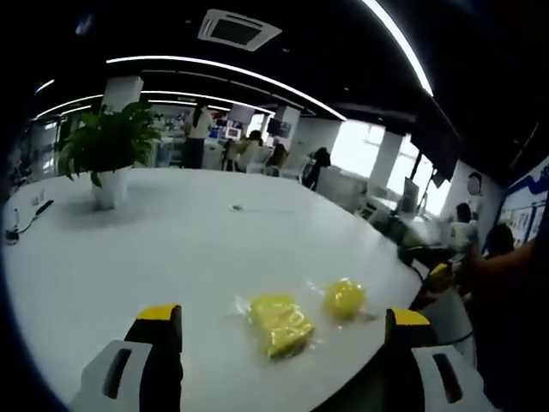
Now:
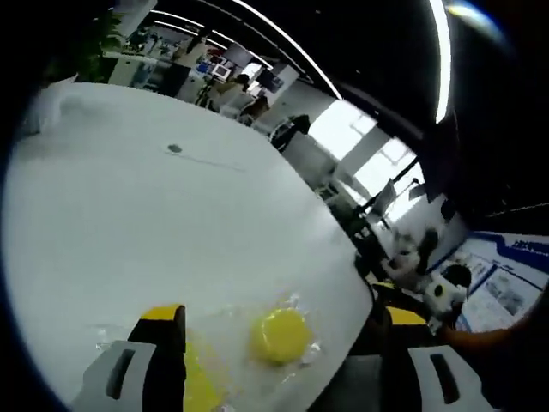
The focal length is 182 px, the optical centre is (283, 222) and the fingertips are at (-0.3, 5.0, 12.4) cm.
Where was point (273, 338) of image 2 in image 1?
[342, 297]
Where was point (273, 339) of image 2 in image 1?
[342, 298]
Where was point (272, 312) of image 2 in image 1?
[337, 283]
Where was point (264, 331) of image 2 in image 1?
[336, 293]
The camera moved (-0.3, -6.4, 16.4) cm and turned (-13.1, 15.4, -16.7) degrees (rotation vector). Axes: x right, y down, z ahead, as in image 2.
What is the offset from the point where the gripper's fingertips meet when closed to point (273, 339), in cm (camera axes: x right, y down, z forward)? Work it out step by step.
Match in image 1: (342, 298)
Lens distortion: too large to triangulate
Estimated depth ≈ 18.9 cm
Right of the camera ≈ -1.3 cm
Down from the camera ≈ 14.3 cm
From the fingertips = (right, down, depth) − fingertips = (-1.3, 14.3, 18.9) − (-0.3, 5.0, 12.4) = (-1.0, 9.3, 6.5) cm
Would closing now pinch that exact spot? no
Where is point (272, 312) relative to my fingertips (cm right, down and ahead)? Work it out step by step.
Match in image 1: (337, 283)
Lens distortion: small
Corrected for the turn = (337, 283) rotated by (13.1, -15.4, 16.7) degrees = (273, 243)
Parallax in y = 243 − 312 = -69 px
Pixels from centre = 243 − 222 = 21 px
Depth = (focal length × move down − pixels from centre × move ahead) ÷ parallax = (182 × (-6.4) − 21 × 16.4) ÷ (-69) = (-1164.8 − 344.4) ÷ (-69) = -1509.2 ÷ (-69) = 21.9 cm
Right of the camera ≈ -1.5 cm
Down from the camera ≈ 11.8 cm
From the fingertips = (right, down, depth) − fingertips = (-1.5, 11.8, 21.9) − (-0.3, 5.0, 12.4) = (-1.2, 6.8, 9.5) cm
Would closing now pinch that exact spot? no
